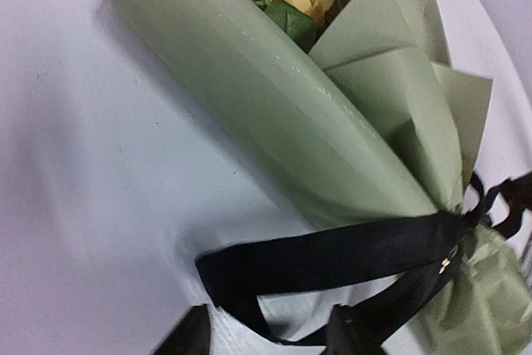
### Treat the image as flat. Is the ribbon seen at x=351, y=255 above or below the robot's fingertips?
above

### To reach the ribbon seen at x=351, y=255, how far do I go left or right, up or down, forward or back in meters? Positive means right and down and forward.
+0.032, -0.004, +0.027

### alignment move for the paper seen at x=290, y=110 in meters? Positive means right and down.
+0.005, -0.059

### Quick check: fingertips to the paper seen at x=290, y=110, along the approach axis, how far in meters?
0.043

